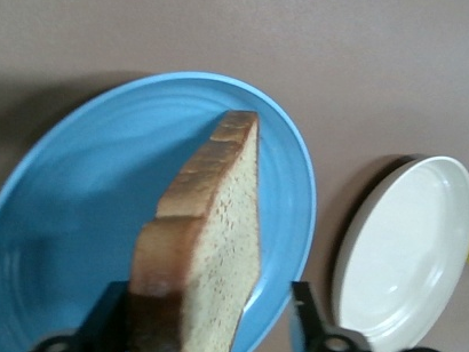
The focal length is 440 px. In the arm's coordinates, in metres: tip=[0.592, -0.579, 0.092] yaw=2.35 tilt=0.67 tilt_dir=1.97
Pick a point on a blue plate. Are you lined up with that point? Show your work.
Blue plate: at (68, 215)
Going straight down, the gripper lands at: (210, 302)
Error right in the picture ≈ -0.024 m
Error up in the picture ≈ 0.006 m
Picture right, in the arm's axes = (cos(yaw), sin(yaw)) = (cos(2.35), sin(2.35)) = (-0.703, 0.711)
Picture up, in the arm's axes = (-sin(yaw), cos(yaw)) = (-0.711, -0.703)
Move = error right * picture right + error up * picture up = -0.024 * (-0.703, 0.711) + 0.006 * (-0.711, -0.703) = (0.013, -0.021) m
Target = tip + move = (0.592, -0.579) + (0.013, -0.021) = (0.605, -0.600) m
Length of the move = sqrt(0.013^2 + (-0.021)^2) = 0.025 m
Lined up (within 0.02 m)? 0.025 >= 0.02, so no
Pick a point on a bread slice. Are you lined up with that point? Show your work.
Bread slice: at (195, 272)
Going straight down, the gripper lands at: (210, 302)
Error right in the picture ≈ -0.012 m
Error up in the picture ≈ 0.026 m
Picture right, in the arm's axes = (cos(yaw), sin(yaw)) = (cos(2.35), sin(2.35)) = (-0.703, 0.711)
Picture up, in the arm's axes = (-sin(yaw), cos(yaw)) = (-0.711, -0.703)
Move = error right * picture right + error up * picture up = -0.012 * (-0.703, 0.711) + 0.026 * (-0.711, -0.703) = (-0.010, -0.027) m
Target = tip + move = (0.592, -0.579) + (-0.010, -0.027) = (0.582, -0.606) m
Length of the move = sqrt((-0.010)^2 + (-0.027)^2) = 0.029 m
Lined up (within 0.02 m)? 0.029 >= 0.02, so no
